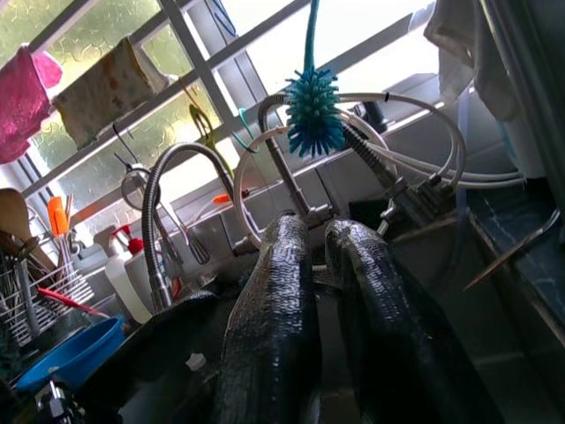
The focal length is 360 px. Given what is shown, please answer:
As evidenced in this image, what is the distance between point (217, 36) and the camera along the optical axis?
59.8cm

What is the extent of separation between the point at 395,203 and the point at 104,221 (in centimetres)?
65.0

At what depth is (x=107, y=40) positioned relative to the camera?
678 millimetres

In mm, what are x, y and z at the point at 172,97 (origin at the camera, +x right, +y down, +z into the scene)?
(-198, -200, 632)

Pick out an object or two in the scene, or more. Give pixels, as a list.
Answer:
- blue tub (75, 354)

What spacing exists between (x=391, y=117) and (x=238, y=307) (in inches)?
20.77

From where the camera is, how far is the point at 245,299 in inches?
2.60

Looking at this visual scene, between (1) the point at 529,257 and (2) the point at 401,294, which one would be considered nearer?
(2) the point at 401,294

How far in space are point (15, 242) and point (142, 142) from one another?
0.960ft

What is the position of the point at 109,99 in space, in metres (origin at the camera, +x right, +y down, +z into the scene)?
(-0.322, -0.204, 0.650)

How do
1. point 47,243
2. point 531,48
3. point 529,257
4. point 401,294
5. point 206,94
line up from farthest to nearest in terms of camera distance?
point 47,243, point 206,94, point 529,257, point 531,48, point 401,294

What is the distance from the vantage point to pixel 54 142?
76.2cm

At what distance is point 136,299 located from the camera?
684 millimetres

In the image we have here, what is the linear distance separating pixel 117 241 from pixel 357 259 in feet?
2.25

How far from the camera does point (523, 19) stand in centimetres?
21.5

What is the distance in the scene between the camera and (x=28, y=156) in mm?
800

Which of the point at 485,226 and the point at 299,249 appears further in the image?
the point at 485,226

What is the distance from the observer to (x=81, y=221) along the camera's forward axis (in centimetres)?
76.2
